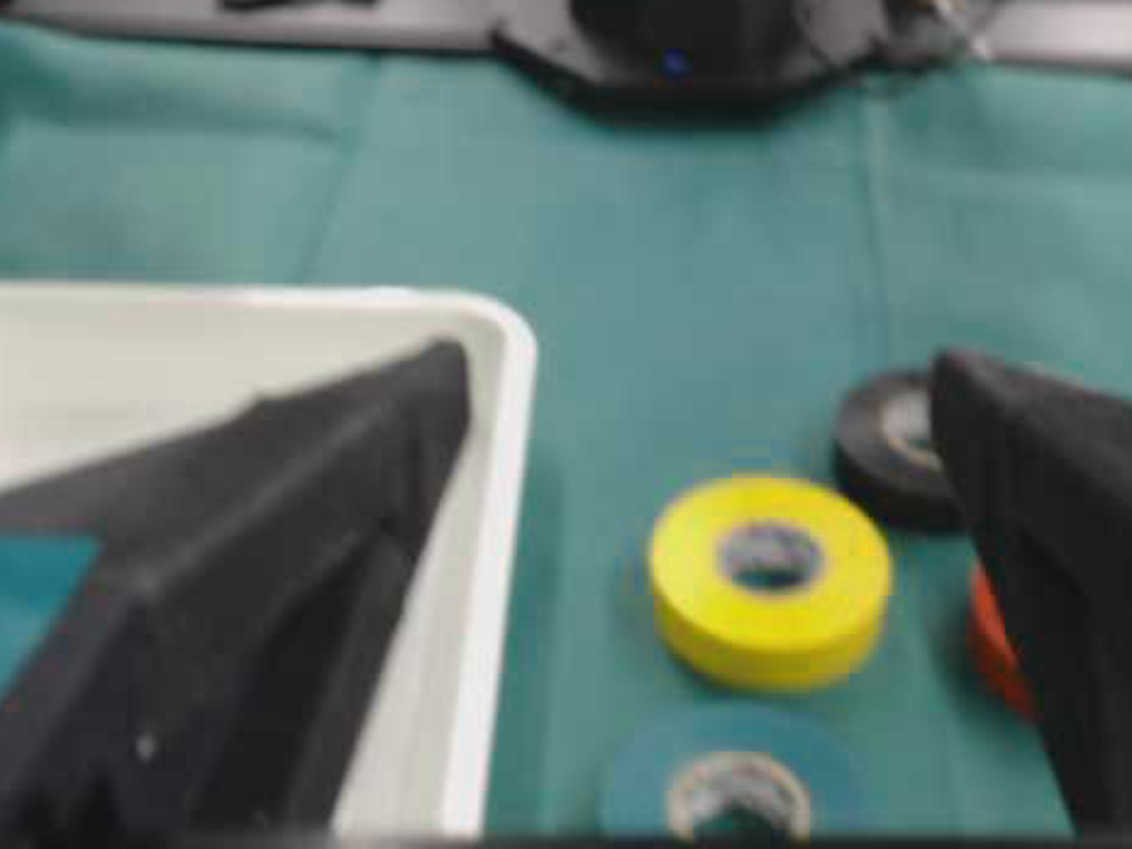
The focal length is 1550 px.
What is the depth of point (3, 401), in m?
0.550
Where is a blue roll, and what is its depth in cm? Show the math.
Pixel: (718, 772)
Edge pixels: (611, 772), (857, 772)
Apparent size = 857 − 611 = 246 px
Actual size ≈ 6.6 cm
Distance from the camera = focal length × actual size ÷ apparent size = 1550 × 6.6 ÷ 246 = 41.6 cm
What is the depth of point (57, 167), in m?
0.705
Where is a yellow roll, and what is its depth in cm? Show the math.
Pixel: (772, 576)
Edge pixels: (652, 584), (891, 584)
Apparent size = 891 − 652 = 239 px
Actual size ≈ 7.3 cm
Distance from the camera = focal length × actual size ÷ apparent size = 1550 × 7.3 ÷ 239 = 47.3 cm
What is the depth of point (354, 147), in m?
0.728
